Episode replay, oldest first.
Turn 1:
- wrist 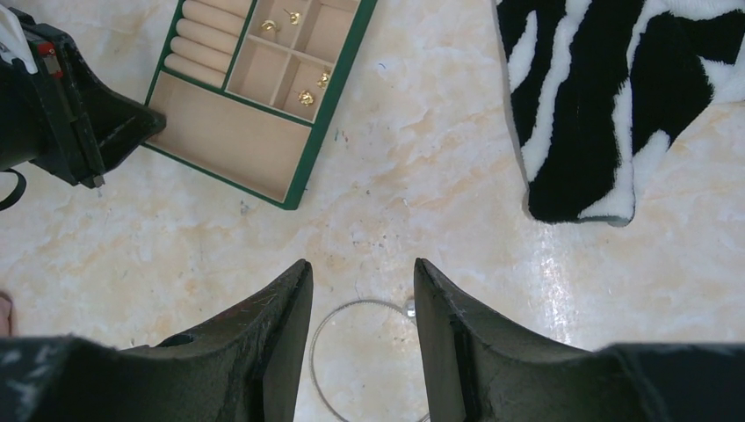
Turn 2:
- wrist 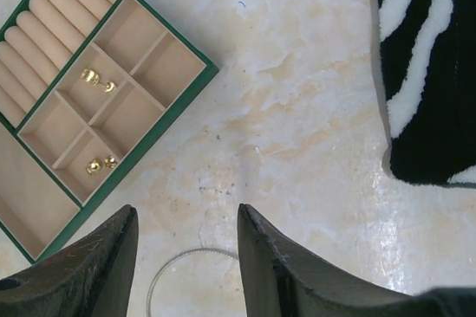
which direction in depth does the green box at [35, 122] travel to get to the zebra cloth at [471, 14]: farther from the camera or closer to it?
Closer.
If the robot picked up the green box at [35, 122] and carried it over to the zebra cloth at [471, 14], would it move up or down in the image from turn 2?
Up.
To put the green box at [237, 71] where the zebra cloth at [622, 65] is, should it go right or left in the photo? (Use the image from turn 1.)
Right.
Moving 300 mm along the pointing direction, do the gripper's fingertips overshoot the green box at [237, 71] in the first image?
Yes.
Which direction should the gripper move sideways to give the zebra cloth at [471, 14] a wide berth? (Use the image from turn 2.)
Left.
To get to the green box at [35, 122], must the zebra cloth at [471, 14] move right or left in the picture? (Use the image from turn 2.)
Left.
